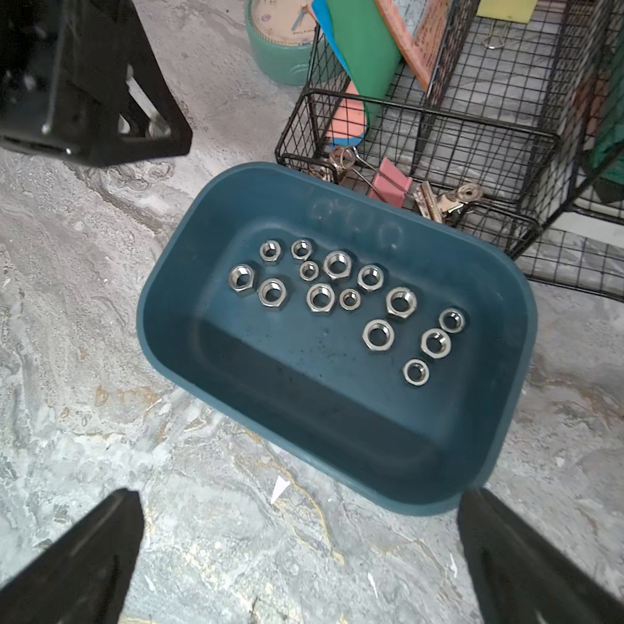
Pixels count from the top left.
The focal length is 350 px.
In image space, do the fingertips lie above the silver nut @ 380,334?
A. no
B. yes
A. no
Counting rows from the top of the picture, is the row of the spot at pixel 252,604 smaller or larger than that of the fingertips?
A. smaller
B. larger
B. larger
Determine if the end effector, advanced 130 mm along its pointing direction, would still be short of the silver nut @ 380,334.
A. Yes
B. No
A. Yes
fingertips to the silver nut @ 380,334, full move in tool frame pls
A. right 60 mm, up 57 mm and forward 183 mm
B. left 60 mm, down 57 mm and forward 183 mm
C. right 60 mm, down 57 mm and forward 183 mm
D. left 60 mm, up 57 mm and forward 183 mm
C. right 60 mm, down 57 mm and forward 183 mm
